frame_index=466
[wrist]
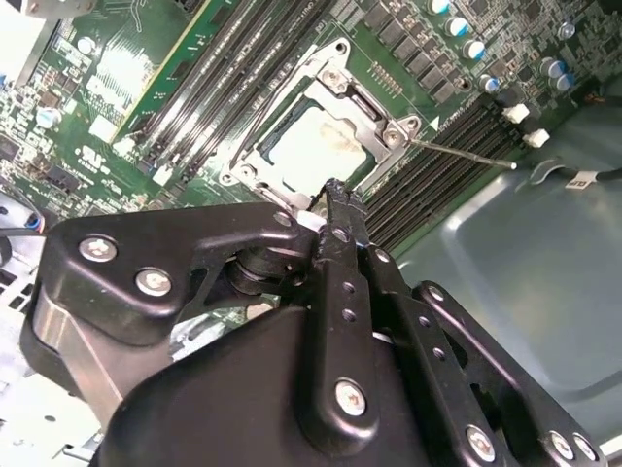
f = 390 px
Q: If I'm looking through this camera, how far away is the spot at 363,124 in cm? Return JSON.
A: {"value_cm": 20.4}
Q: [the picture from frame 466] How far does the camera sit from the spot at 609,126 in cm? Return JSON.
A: {"value_cm": 18.9}
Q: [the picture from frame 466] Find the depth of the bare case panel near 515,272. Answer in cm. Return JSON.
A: {"value_cm": 18.8}
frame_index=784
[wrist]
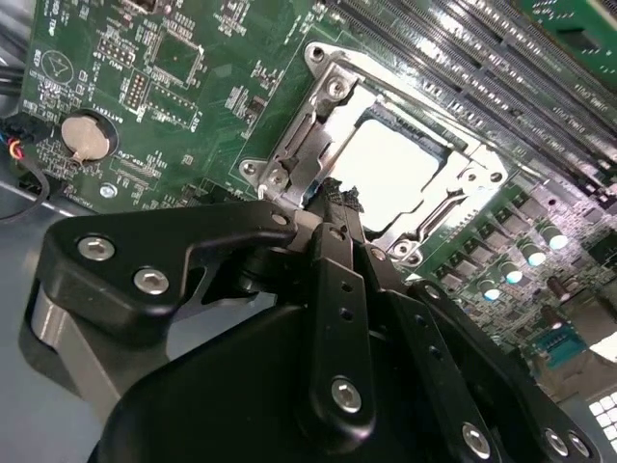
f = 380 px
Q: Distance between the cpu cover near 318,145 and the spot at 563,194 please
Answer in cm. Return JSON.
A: {"value_cm": 11.4}
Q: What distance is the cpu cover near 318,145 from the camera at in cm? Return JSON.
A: {"value_cm": 15.7}
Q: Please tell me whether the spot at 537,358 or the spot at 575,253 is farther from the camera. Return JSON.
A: {"value": "spot at 537,358"}
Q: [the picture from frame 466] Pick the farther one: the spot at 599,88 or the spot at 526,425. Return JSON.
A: {"value": "spot at 599,88"}
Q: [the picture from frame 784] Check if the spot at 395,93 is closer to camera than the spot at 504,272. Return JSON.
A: {"value": true}
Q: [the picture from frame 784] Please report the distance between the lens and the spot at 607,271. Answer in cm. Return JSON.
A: {"value_cm": 19.5}
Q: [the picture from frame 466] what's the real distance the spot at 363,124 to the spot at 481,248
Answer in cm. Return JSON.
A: {"value_cm": 9.5}
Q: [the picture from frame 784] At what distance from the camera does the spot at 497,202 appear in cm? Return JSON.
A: {"value_cm": 17.6}
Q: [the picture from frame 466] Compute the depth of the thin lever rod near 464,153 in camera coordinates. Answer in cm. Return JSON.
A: {"value_cm": 21.7}
